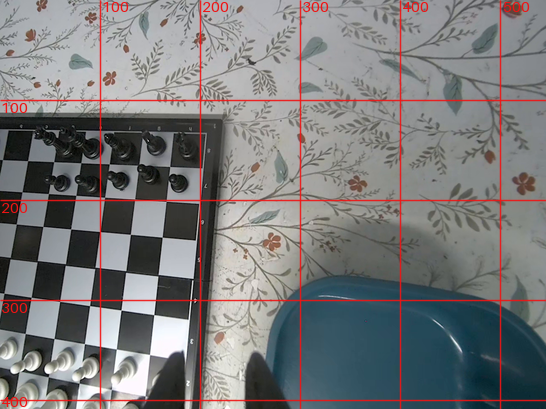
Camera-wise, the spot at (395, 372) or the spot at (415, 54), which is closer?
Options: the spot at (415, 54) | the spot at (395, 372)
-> the spot at (395, 372)
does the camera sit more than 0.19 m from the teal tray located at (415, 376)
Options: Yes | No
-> Yes
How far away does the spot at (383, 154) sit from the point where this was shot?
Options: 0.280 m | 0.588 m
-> 0.280 m
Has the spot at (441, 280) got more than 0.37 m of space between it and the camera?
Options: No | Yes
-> No
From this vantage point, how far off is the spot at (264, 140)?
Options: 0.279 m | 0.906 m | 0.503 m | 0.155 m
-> 0.279 m
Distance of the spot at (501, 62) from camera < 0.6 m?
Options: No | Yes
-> Yes
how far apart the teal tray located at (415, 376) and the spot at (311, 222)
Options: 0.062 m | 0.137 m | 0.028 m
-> 0.137 m
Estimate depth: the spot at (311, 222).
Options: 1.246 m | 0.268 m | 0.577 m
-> 0.268 m
